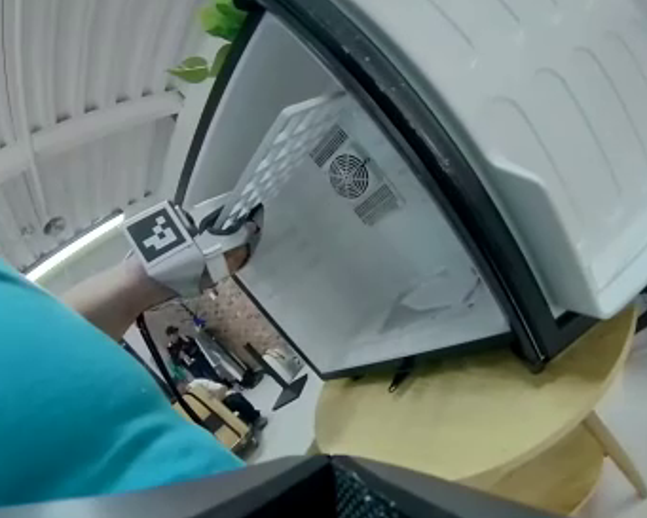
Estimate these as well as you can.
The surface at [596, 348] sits 20.2 centimetres from the camera.
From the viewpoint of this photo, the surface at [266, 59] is 28.8 centimetres away.
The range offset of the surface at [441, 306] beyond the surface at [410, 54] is 21.4 centimetres.
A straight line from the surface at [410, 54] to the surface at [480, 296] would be 28.5 centimetres long.
